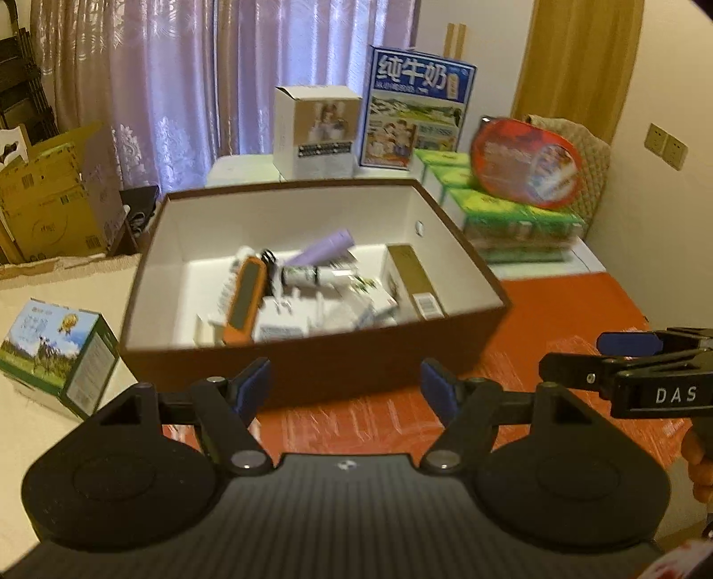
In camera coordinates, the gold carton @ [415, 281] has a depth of 37.7 centimeters.
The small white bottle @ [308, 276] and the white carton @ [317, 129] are 31.4 centimeters apart.
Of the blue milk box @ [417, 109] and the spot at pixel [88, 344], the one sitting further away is the blue milk box @ [417, 109].
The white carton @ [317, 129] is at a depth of 55.7 centimeters.
